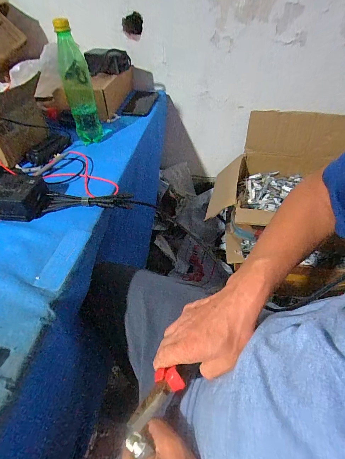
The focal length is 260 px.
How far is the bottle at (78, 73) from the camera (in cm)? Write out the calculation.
Edge pixels: (60, 18), (92, 143)
Actual size ≈ 29.1 cm
Size in the image = sqrt((92 - 60)^2 + (143 - 18)^2) = 129 px
Distance = focal length * actual size / size in the image = 260 * 29.1 / 129 = 58.7 cm
